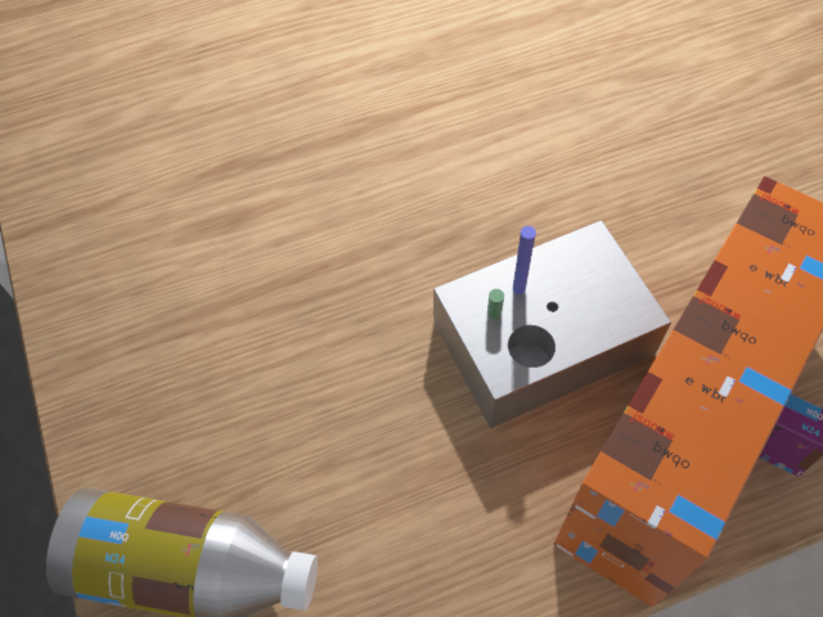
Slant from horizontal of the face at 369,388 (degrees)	0
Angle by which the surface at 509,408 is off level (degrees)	90
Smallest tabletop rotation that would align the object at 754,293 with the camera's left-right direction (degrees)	56
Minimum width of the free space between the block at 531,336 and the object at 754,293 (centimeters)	0.5
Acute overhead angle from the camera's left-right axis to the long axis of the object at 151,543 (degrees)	10
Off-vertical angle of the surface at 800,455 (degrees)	0
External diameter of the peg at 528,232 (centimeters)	0.9
